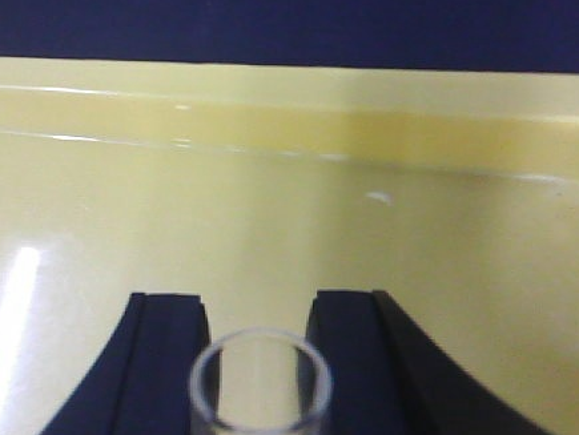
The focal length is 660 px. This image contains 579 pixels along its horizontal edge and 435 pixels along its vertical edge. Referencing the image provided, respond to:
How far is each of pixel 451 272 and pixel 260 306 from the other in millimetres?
68

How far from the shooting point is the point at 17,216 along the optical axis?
28.5 cm

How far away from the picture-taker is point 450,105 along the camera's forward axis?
19.8 cm

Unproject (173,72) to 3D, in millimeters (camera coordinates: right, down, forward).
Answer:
(-42, -53, 233)

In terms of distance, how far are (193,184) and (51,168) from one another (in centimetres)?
7.2

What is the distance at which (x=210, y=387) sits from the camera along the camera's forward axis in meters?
0.09

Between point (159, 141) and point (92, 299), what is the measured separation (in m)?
0.07

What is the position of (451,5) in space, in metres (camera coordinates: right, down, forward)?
(0.058, -0.076, 0.236)

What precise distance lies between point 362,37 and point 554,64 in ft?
0.22

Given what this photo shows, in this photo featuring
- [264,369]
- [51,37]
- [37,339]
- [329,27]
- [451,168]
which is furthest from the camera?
[51,37]

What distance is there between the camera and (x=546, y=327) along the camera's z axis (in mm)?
209

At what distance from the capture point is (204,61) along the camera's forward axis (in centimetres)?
26.5

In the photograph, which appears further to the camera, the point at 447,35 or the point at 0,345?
the point at 0,345

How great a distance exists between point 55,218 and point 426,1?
0.17 m

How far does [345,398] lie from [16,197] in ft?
0.78

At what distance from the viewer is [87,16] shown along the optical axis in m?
0.29

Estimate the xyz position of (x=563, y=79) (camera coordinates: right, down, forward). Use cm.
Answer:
(7.7, -3.9, 18.9)

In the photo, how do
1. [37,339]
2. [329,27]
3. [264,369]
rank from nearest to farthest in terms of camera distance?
[264,369]
[329,27]
[37,339]

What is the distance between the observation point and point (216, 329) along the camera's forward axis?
9.68 inches

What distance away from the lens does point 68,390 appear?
0.26 meters

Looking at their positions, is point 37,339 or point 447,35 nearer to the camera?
point 447,35

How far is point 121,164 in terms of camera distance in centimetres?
27.0

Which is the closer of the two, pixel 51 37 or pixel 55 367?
pixel 55 367
